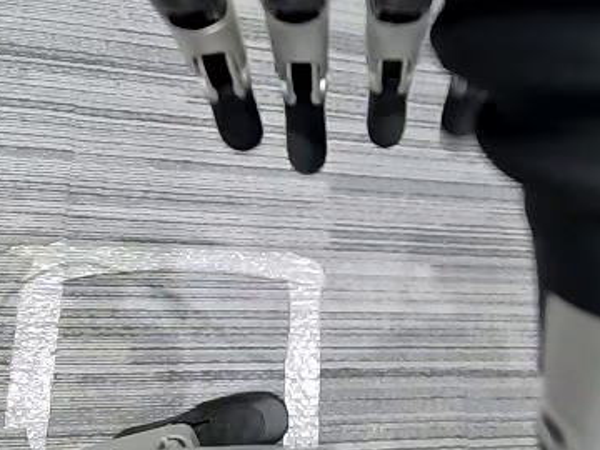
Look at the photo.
Q1. Estimate how far the spot at pixel [137, 40] lies from the taped square seen at [162, 274] in the physical scene. Answer in mm. A rough figure will do.
A1. It comes to 272 mm.

Q2. Estimate how far the spot at pixel [220, 260] lies from the spot at pixel [279, 324] in the physical scene. Answer in mm. A rough figure will do.
A2. It comes to 97 mm.

Q3. Estimate how far the spot at pixel [489, 275] lies from the spot at pixel [547, 44] in the physical scene. Answer in mm. A rough figure will do.
A3. It comes to 618 mm.

Q4. Estimate how far the spot at pixel [154, 405] lies from the spot at pixel [249, 369] in the physical scene. Answer in mm. A rough figure will do.
A4. It comes to 103 mm.

